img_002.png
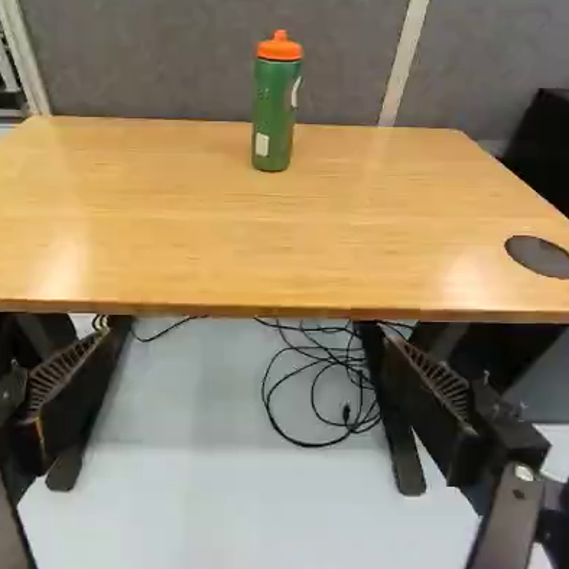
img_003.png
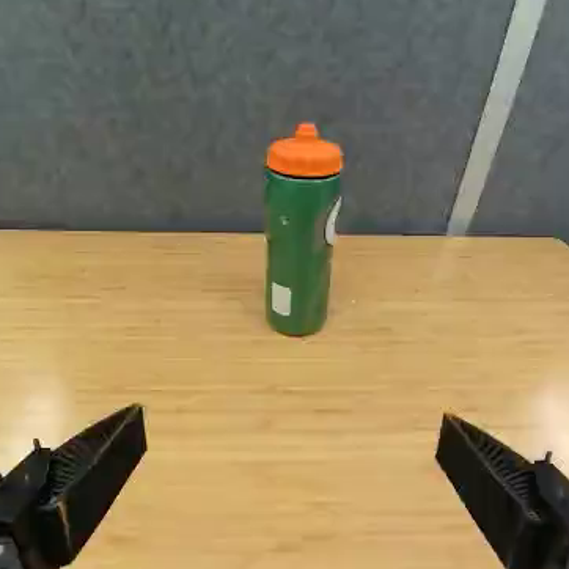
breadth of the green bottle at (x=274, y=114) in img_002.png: 71 mm
